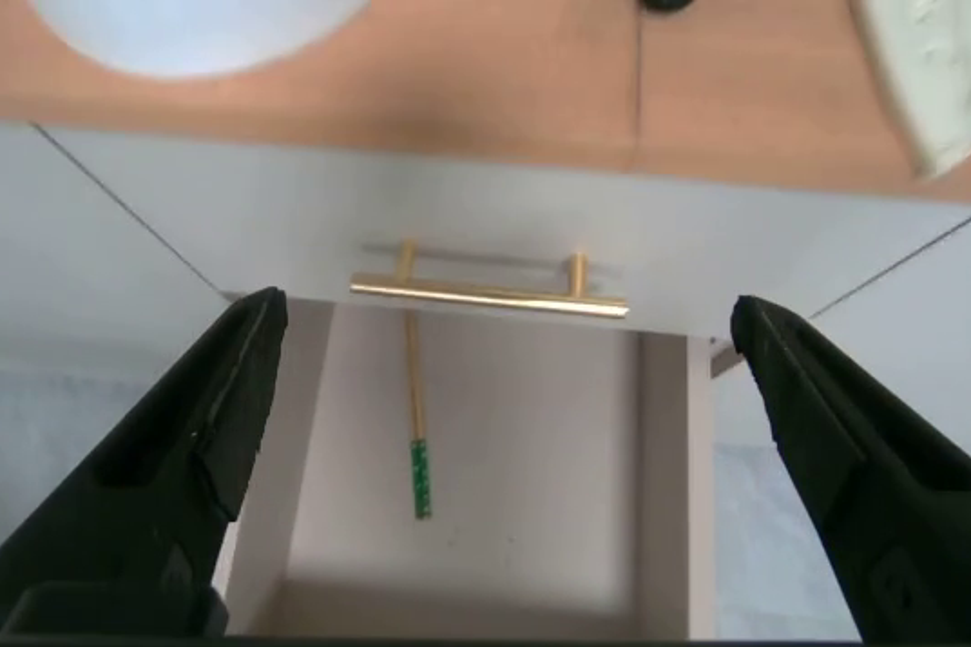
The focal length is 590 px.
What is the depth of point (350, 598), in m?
0.527
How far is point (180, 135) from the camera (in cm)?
22.3
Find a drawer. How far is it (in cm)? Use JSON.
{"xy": [281, 216], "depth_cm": 30.9}
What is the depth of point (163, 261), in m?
0.382
